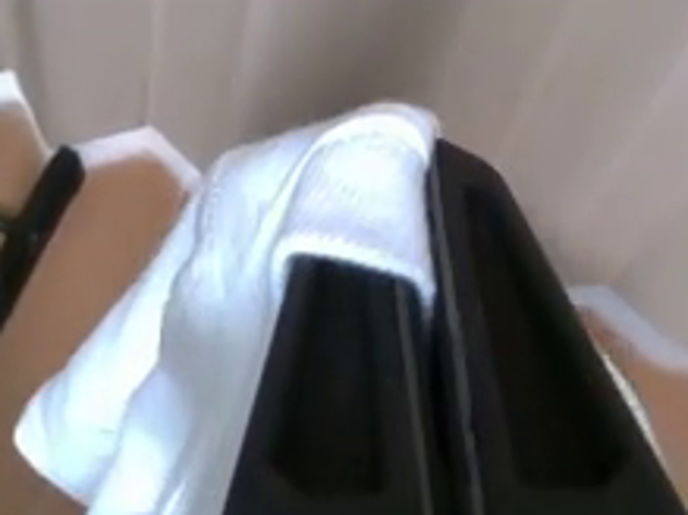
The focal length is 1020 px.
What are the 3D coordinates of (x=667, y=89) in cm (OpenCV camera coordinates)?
(28.2, -14.7, 88.6)

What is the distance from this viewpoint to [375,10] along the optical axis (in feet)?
3.081

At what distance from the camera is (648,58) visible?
86.6cm

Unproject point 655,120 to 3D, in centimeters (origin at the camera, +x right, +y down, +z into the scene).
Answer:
(28.2, -12.5, 92.5)

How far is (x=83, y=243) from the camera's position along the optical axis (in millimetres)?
1166

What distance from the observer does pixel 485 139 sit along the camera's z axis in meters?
1.008

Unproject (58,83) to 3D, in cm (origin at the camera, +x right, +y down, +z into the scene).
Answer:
(-31.4, -19.1, 109.8)

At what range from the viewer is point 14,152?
47.75 inches

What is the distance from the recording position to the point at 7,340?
1.091 meters

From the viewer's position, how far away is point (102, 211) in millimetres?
1192

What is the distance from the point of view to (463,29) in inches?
34.12

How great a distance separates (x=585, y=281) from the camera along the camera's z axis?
1177 mm

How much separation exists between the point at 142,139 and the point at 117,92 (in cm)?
9.8
